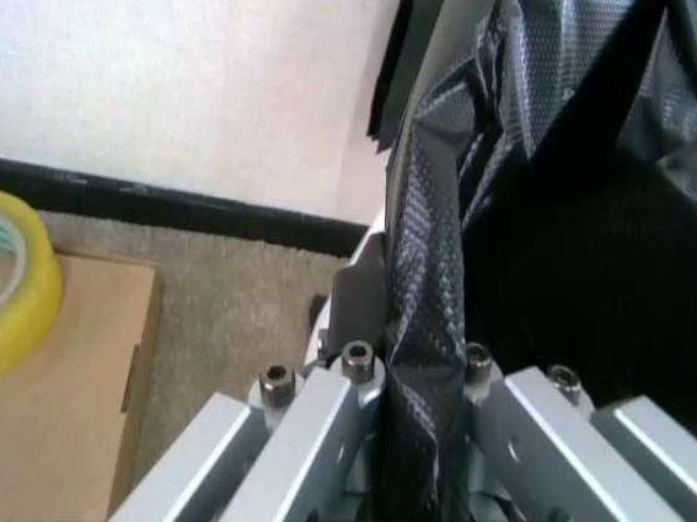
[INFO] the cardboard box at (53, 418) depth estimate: 337 millimeters
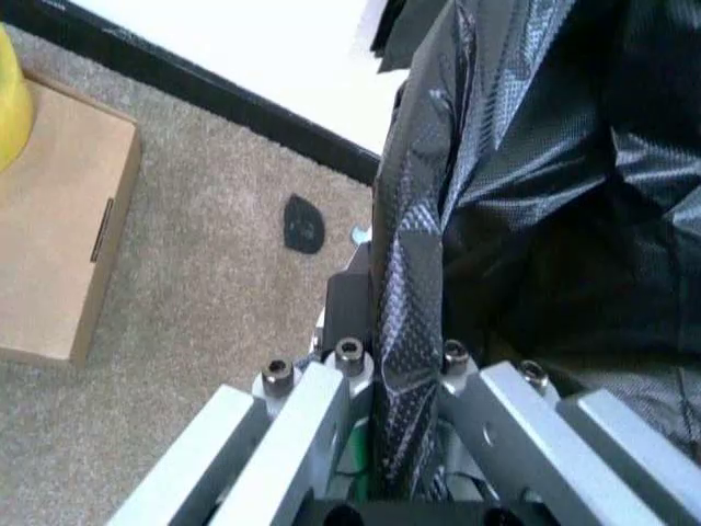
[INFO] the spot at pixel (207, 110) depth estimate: 455 millimeters
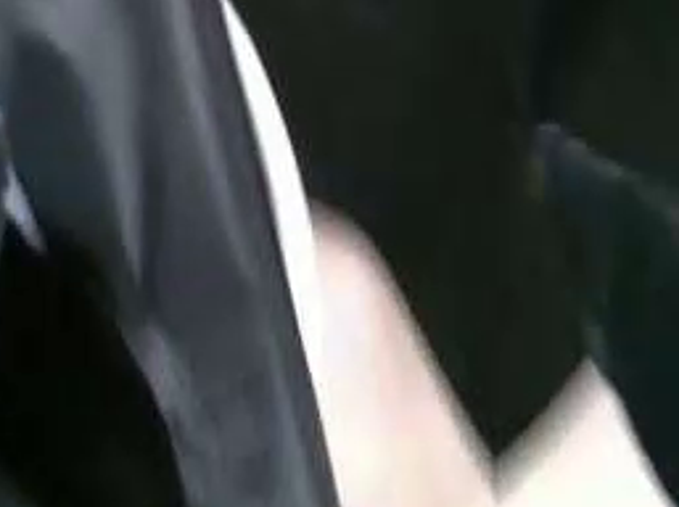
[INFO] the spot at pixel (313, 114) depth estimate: 502 millimeters
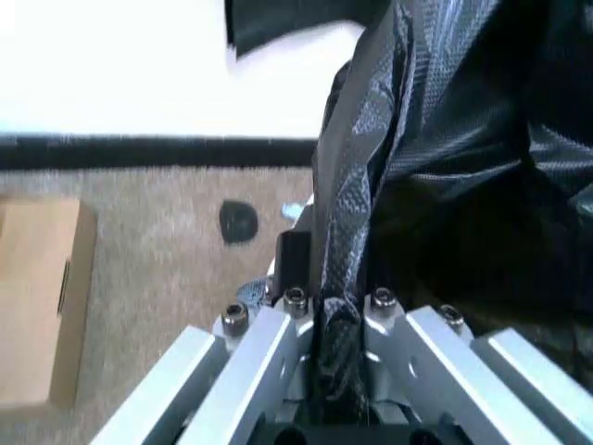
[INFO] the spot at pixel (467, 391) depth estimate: 61 millimeters
